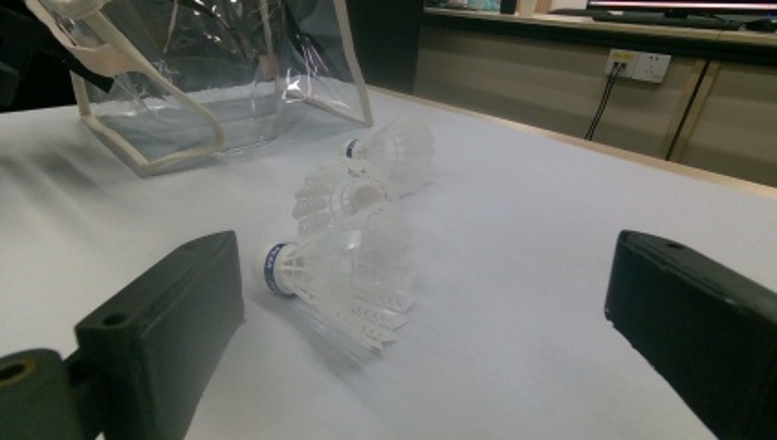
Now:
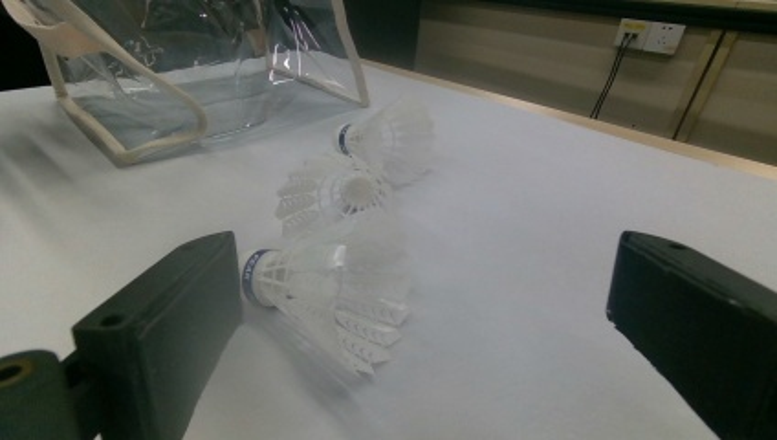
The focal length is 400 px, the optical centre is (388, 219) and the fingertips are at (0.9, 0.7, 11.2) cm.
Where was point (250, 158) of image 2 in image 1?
[263, 170]
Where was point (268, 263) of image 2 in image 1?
[288, 253]
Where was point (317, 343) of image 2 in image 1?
[332, 326]
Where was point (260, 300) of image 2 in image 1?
[279, 287]
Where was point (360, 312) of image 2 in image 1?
[369, 300]
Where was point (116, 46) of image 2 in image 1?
[149, 66]
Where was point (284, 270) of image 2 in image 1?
[304, 259]
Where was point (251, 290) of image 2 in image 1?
[273, 278]
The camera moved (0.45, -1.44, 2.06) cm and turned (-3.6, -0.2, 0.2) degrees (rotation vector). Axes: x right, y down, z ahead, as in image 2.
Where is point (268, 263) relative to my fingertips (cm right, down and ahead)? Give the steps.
Same point in image 1: (288, 253)
Lens distortion: small
With the camera's turn undone = (288, 253) rotated by (3.6, 0.2, -0.2) degrees = (290, 228)
Parallax in y = 228 - 263 = -35 px
Pixels from centre = 228 - 219 = 9 px
Depth = (focal length * move down - pixels from centre * move ahead) / parallax = (400 * (-1.44) - 9 * 2.06) / (-35) = (-576 - 18.54) / (-35) = -594.54 / (-35) = 17.0 cm
Right of the camera = (x - centre x) * depth / focal length = (268 - 388) * 17.0 / 400 = -5.1 cm
Down from the camera = (y - centre y) * depth / focal length = (263 - 219) * 17.0 / 400 = 1.9 cm
Offset = (right, down, depth) - fingertips = (-5.1, 1.9, 17.0) - (0.9, 0.7, 11.2) = (-6.0, 1.2, 5.8) cm
If I closed now, would that point be between the fingertips? no
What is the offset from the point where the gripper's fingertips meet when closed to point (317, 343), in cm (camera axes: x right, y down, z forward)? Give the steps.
Same point in image 1: (332, 326)
Lens distortion: small
With the camera's turn undone = (332, 326) rotated by (3.6, 0.2, -0.2) degrees = (335, 300)
Parallax in y = 300 - 343 = -43 px
Pixels from centre = 300 - 219 = 81 px
Depth = (focal length * move down - pixels from centre * move ahead) / parallax = (400 * (-1.44) - 81 * 2.06) / (-43) = (-576 - 166.86) / (-43) = -742.86 / (-43) = 17.3 cm
Right of the camera = (x - centre x) * depth / focal length = (317 - 388) * 17.3 / 400 = -3.1 cm
Down from the camera = (y - centre y) * depth / focal length = (343 - 219) * 17.3 / 400 = 5.4 cm
Offset = (right, down, depth) - fingertips = (-3.1, 5.4, 17.3) - (0.9, 0.7, 11.2) = (-4.0, 4.7, 6.1) cm
If I closed now, would that point be between the fingertips? no
